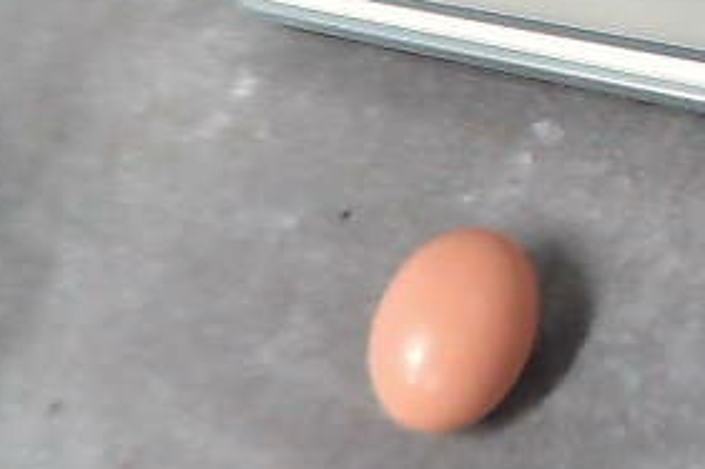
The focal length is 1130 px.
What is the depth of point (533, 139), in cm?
35.3
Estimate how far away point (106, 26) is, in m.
0.476
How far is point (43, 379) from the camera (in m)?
0.410
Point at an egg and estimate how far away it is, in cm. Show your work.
Position in the image: (460, 304)
Opposite edges: (452, 231), (452, 430)
Span in pixels = 430 - 231 = 199 px
Actual span ≈ 5.6 cm
Distance = focal length * actual span / span in pixels = 1130 * 5.6 / 199 = 31.8 cm
